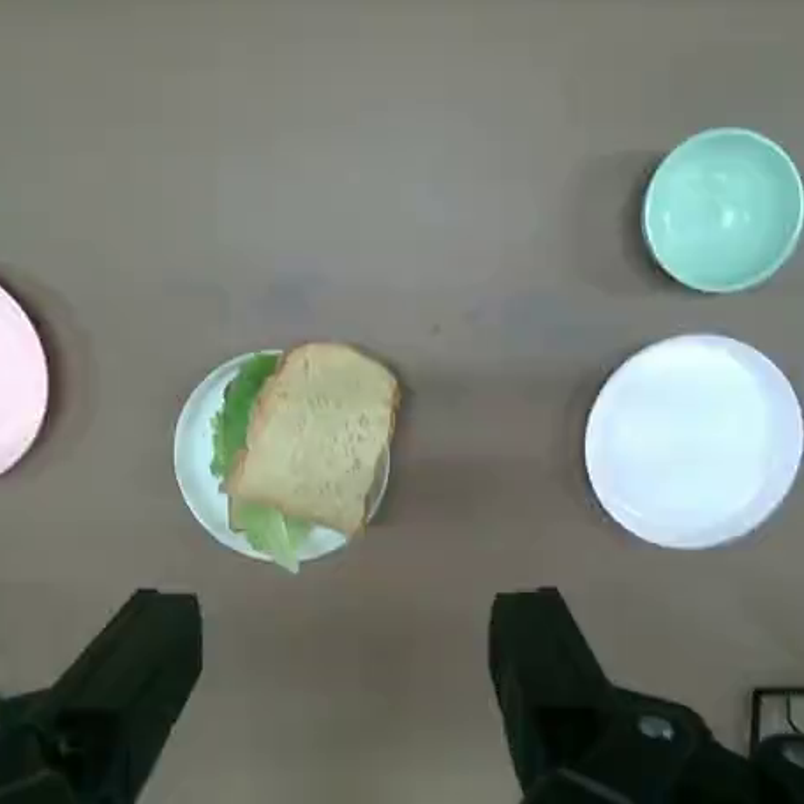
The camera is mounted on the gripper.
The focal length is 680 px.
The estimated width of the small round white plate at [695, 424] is 7.2 inches.
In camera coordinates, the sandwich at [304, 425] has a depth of 20.7 inches.
